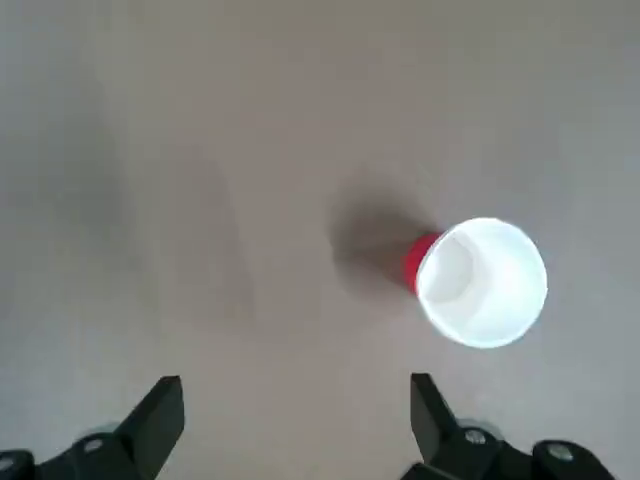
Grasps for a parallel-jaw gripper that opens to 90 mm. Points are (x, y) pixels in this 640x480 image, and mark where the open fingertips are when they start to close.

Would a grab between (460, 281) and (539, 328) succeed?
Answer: Yes

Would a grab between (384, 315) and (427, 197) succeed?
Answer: No

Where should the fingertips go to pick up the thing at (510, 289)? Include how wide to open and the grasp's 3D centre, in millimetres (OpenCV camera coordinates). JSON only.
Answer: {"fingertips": [[444, 342], [480, 211]], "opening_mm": 90, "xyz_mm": [94, 24, 256]}

